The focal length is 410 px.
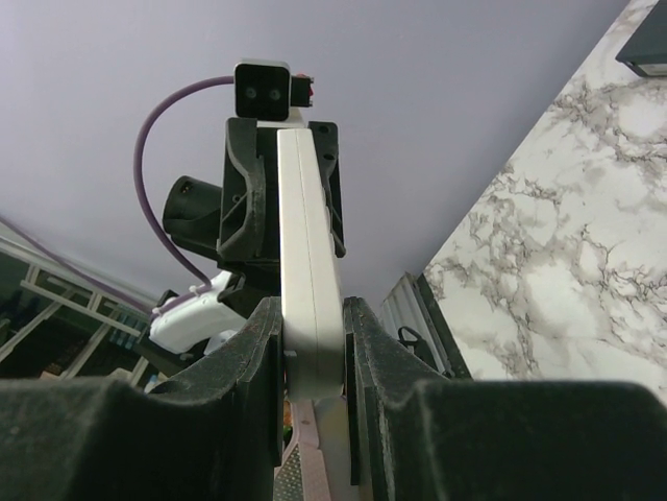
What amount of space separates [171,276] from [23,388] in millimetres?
815

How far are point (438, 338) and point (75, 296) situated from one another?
8.127 feet

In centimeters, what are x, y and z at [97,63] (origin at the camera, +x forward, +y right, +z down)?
(62.9, -37.2, -29.4)

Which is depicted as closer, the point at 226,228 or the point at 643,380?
the point at 226,228

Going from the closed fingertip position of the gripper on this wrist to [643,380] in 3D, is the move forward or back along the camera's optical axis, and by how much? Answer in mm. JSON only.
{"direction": "forward", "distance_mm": 176}

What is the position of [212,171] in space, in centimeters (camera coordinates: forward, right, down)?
(71.0, -21.6, -14.1)

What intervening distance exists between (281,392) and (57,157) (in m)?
0.761

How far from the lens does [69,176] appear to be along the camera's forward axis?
27.77 inches

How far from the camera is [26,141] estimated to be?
0.677 metres

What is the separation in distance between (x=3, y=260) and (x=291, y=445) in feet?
7.744

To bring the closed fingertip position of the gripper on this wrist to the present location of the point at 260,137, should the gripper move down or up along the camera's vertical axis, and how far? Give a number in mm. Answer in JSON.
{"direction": "up", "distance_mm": 102}

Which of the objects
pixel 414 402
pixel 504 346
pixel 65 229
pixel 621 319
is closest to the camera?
pixel 414 402

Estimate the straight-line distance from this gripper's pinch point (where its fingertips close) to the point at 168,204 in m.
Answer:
0.246

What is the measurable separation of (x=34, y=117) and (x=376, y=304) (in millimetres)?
688

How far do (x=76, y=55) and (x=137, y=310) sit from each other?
44.6 cm

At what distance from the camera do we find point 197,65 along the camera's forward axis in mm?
635

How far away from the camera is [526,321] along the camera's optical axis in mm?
467

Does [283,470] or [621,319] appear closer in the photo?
[621,319]

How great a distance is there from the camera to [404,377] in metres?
0.076

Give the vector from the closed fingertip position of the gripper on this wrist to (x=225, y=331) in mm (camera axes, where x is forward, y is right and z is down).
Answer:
(350, -129, 76)

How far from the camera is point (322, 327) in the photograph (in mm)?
120

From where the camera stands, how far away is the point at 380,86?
0.659 m

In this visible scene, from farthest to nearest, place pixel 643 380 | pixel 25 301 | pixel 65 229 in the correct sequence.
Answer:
pixel 25 301, pixel 65 229, pixel 643 380

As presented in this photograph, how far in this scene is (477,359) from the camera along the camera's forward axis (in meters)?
0.511

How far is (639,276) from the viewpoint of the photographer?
370 millimetres

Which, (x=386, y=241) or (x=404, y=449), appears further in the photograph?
(x=386, y=241)

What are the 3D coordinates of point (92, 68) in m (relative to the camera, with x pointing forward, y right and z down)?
(0.632, -0.381, -0.287)
